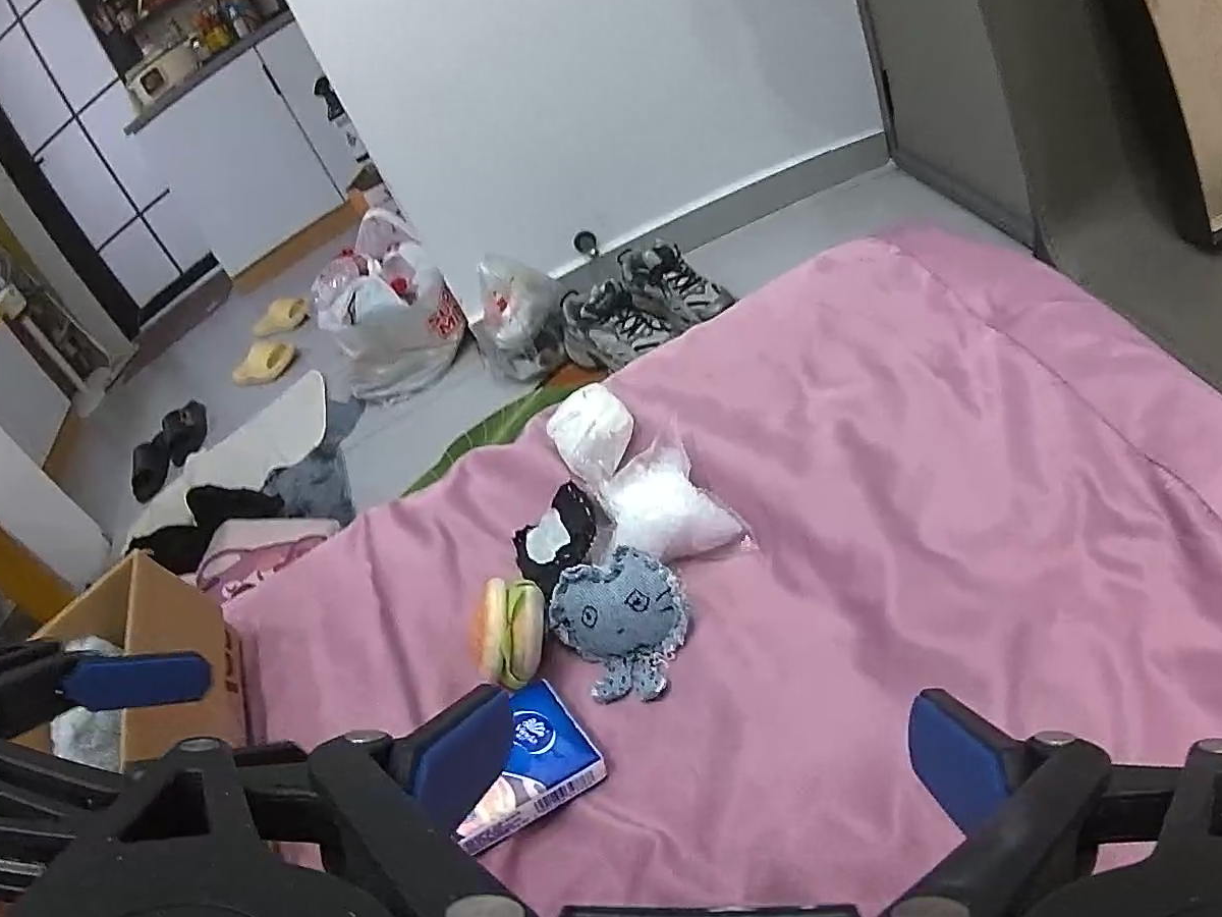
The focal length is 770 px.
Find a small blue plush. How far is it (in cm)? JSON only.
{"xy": [617, 612], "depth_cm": 32.7}
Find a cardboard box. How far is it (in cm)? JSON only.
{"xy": [136, 607], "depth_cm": 32.7}
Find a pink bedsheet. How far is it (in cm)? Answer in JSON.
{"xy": [985, 492], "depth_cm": 31.9}
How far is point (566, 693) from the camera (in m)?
0.339
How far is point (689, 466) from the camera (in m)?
0.386
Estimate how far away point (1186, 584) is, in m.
0.258
